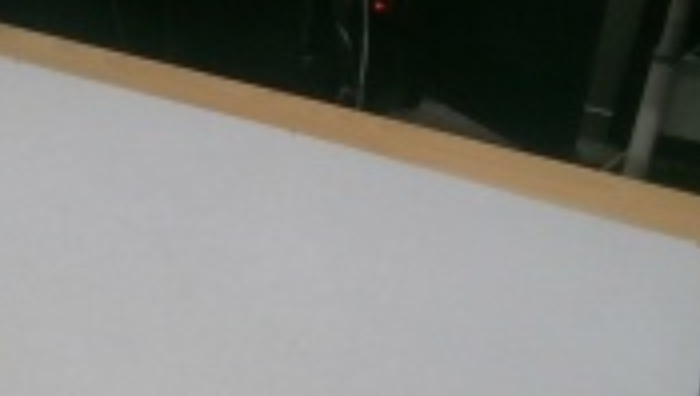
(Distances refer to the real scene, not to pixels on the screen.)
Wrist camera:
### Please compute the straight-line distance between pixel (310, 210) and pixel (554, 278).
10.5cm.

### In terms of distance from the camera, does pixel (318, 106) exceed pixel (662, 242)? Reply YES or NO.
YES.

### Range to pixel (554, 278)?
35.0cm.

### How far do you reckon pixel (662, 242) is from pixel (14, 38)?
48.1cm.

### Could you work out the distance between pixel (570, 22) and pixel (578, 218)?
176.3cm.

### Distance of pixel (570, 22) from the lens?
207.2cm.

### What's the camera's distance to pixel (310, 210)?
38.3cm.

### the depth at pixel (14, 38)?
63.9cm.

